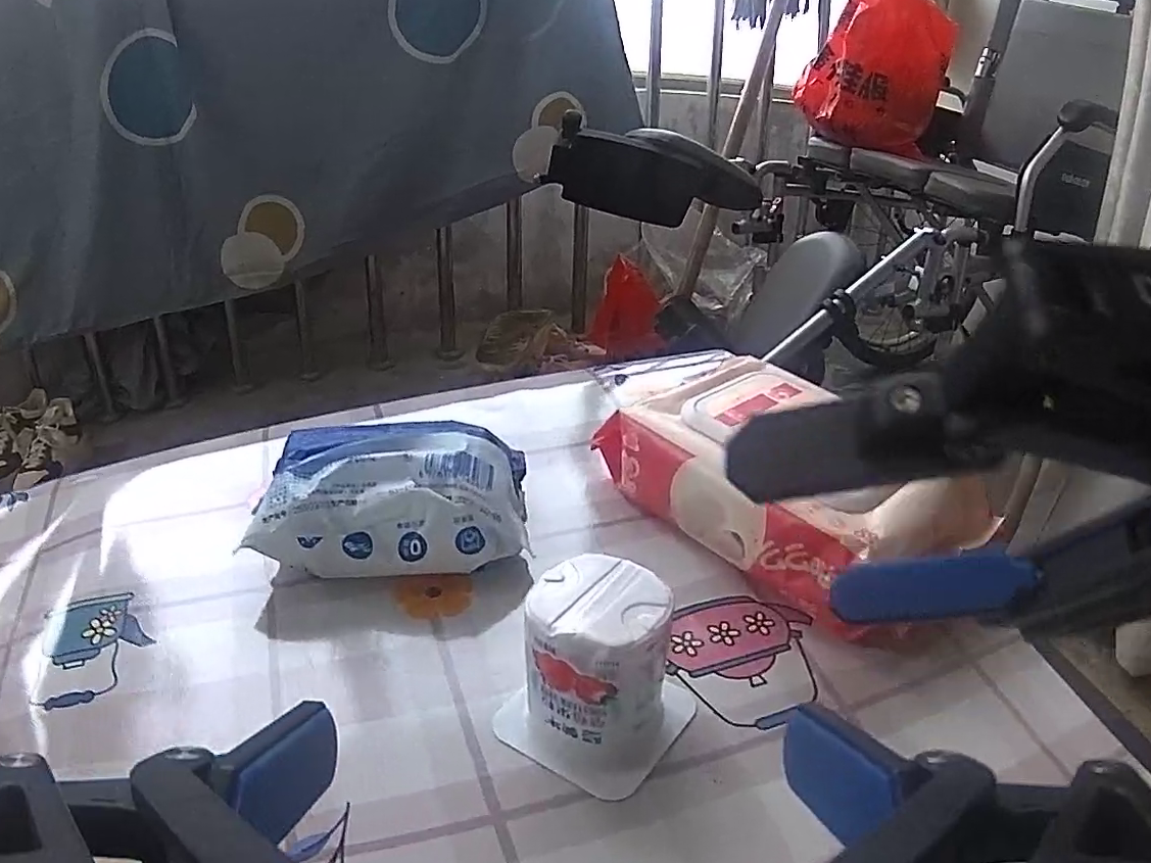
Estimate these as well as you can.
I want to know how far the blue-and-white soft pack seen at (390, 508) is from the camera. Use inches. ~12.9 inches
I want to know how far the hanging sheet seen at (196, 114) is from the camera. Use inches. ~40.6 inches
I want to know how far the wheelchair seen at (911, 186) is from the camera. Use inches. ~36.9 inches
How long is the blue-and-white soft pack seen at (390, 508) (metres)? ~0.125 metres
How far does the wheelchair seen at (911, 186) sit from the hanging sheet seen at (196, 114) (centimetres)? ~112.9 centimetres
